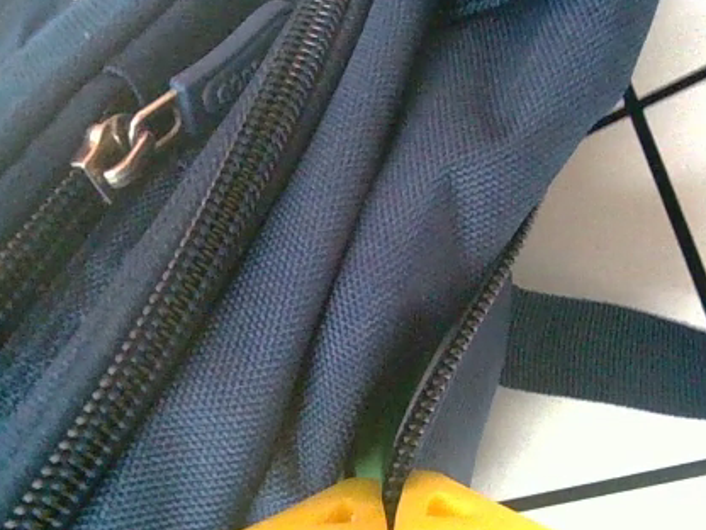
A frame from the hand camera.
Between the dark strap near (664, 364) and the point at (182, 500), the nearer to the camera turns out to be the point at (182, 500).
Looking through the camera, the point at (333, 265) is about 9.8cm away.
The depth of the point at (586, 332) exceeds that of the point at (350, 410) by 8.5cm.
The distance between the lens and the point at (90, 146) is 11.6cm.
